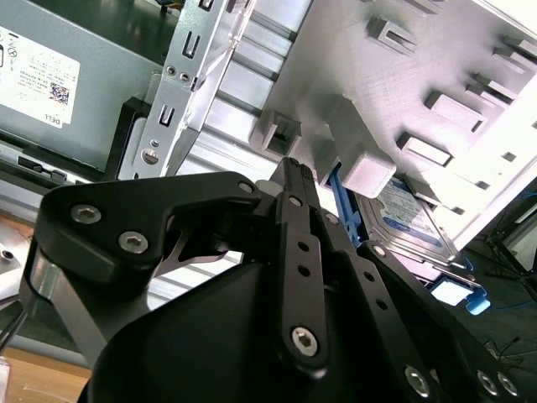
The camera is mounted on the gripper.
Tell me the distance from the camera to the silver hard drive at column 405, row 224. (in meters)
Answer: ~0.276m
